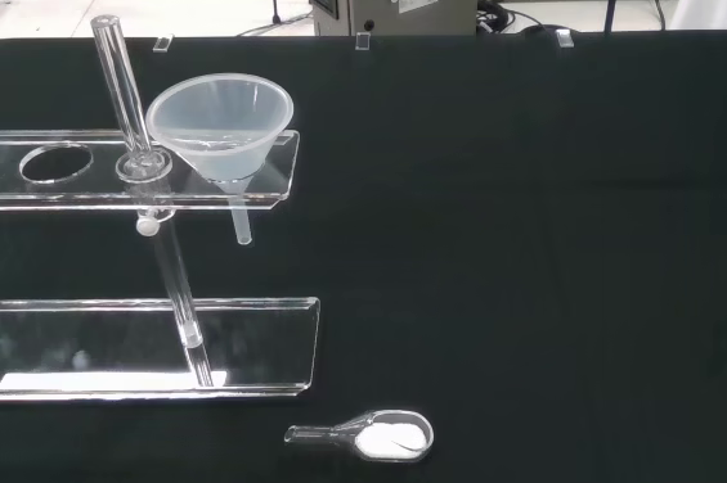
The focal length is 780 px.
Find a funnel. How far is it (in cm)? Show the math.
Pixel: (221, 121)
Edge pixels: (200, 172), (290, 98)
Size in the image = sqrt((290 - 200)**2 + (172 - 98)**2) = 117 px
True size ~ 7.3 cm
Distance from the camera = focal length * true size / size in the image = 780 * 7.3 / 117 = 48.7 cm
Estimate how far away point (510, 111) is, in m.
0.915
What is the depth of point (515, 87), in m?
0.955
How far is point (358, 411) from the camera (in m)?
0.593
